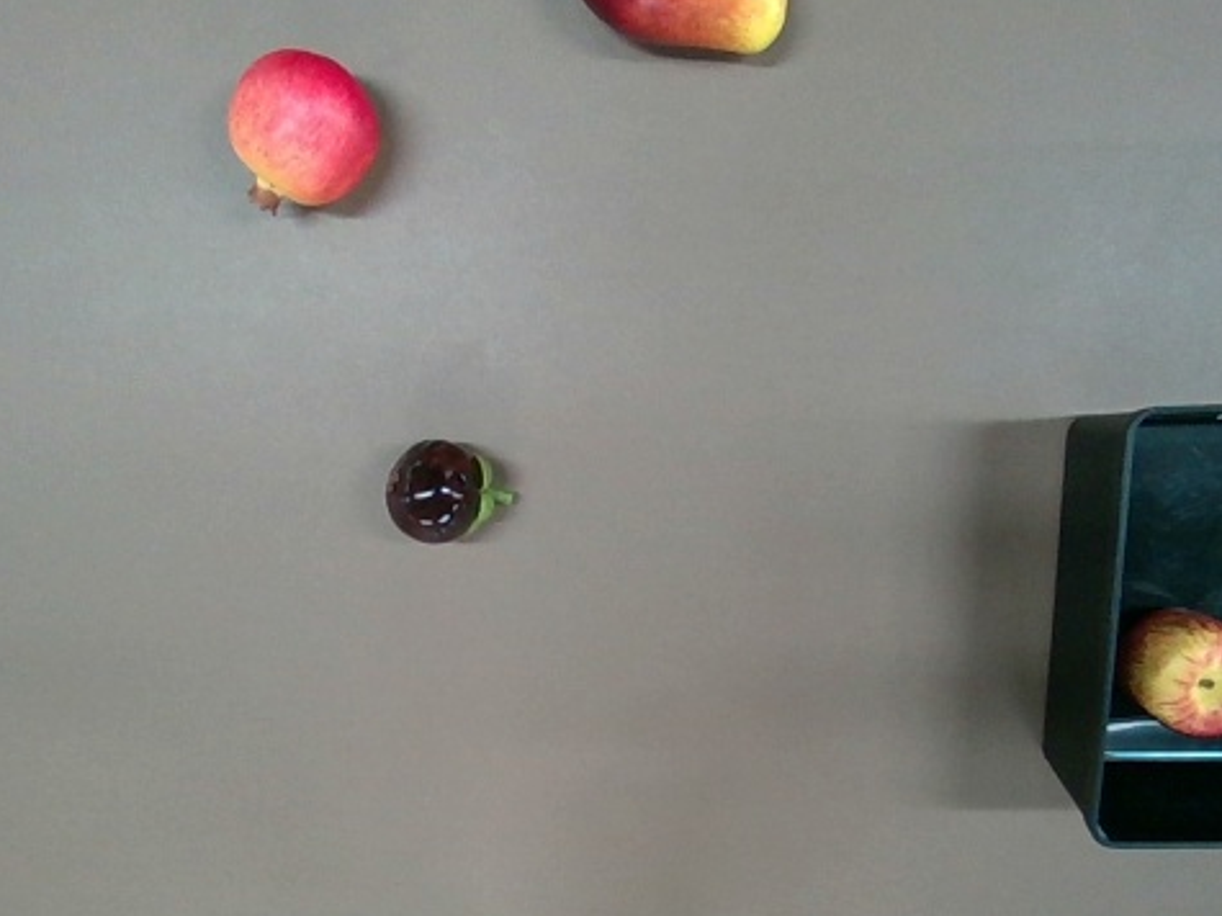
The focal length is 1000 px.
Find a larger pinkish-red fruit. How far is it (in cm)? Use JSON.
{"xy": [304, 124], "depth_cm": 52.3}
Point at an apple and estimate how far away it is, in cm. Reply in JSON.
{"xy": [1189, 665], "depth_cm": 56.0}
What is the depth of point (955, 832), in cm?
66.3
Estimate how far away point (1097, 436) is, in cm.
54.3
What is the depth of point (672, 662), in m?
0.65
